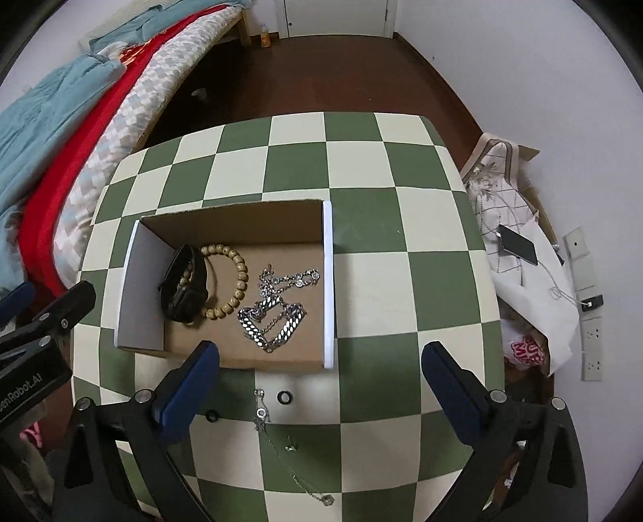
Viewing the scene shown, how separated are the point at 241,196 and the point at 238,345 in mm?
167

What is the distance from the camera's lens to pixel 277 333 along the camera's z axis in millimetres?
219

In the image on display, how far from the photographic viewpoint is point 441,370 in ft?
0.28

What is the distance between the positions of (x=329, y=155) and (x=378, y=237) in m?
0.13

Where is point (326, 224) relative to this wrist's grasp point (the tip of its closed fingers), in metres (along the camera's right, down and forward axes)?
(0.003, -0.071, 0.044)

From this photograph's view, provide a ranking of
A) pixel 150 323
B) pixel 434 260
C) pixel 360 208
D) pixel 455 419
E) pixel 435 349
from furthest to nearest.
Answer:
pixel 360 208
pixel 434 260
pixel 150 323
pixel 435 349
pixel 455 419

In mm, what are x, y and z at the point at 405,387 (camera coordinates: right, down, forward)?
(78, 105, 201)

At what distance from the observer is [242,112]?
38.03 inches

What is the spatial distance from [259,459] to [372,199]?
0.967 ft

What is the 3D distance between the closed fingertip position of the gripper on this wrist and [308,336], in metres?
0.09

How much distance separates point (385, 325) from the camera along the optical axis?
22.0 cm

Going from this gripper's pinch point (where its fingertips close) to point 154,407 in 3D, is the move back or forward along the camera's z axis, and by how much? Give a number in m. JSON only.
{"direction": "back", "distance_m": 0.071}

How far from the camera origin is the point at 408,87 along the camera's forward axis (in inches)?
40.30

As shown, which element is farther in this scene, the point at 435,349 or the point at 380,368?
the point at 380,368

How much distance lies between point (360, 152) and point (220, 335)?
0.871 feet

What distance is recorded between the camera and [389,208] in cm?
25.8

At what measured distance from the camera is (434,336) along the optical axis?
215 millimetres

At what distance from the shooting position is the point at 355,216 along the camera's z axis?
0.26 meters

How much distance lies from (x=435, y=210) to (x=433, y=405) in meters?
0.21

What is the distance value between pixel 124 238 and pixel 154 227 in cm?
12.6

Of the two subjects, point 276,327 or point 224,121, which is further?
point 224,121

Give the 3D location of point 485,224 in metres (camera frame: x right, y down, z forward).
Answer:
(0.426, -0.125, 0.527)

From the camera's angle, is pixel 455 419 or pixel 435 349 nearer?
pixel 455 419

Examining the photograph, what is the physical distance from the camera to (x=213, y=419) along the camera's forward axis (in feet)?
0.64

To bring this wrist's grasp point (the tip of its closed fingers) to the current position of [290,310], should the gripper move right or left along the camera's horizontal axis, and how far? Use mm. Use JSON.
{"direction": "left", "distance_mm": 28}

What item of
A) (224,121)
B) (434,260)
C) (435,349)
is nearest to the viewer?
(435,349)

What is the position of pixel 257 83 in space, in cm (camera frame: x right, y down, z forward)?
(-34.9, -106.6, 105.9)
